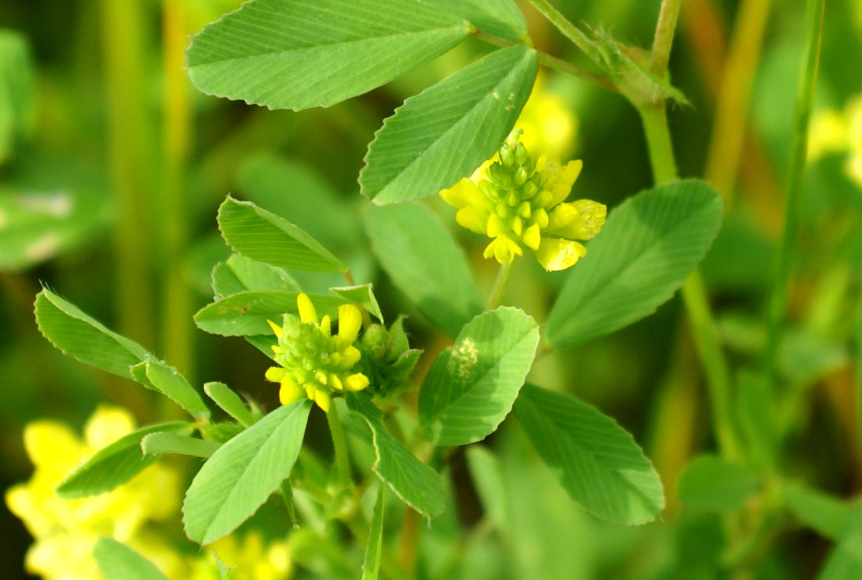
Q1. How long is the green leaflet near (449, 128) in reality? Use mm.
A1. About 18 mm.

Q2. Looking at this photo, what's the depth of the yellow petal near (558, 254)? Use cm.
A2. About 11.5 cm.

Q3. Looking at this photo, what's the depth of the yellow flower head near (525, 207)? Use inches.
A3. About 4.5 in.

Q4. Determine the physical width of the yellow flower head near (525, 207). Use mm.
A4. About 12 mm.

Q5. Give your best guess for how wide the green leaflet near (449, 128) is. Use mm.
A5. About 7 mm.

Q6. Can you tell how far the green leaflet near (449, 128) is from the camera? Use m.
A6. About 0.118 m.

